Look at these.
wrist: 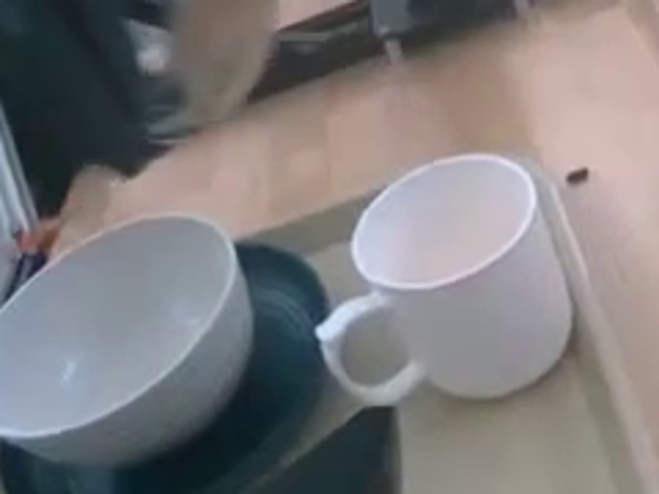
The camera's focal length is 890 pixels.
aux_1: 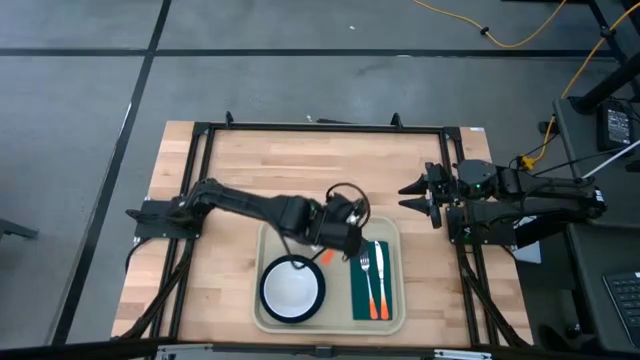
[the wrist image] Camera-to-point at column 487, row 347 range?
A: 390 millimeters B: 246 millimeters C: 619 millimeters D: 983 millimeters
A
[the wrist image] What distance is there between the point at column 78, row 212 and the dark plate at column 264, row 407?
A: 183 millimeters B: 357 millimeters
B
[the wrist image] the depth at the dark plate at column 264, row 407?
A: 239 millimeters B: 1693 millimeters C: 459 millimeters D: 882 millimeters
C
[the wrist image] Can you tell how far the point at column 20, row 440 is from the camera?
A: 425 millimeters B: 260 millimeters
A
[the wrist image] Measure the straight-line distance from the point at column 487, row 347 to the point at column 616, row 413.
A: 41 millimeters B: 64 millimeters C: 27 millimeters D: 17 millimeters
B
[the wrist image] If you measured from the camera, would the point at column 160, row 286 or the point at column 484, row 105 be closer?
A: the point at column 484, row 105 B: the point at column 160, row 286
B
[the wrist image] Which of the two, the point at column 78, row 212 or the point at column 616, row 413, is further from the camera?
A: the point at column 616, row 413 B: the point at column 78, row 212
B
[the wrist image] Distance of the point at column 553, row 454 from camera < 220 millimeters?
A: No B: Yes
A
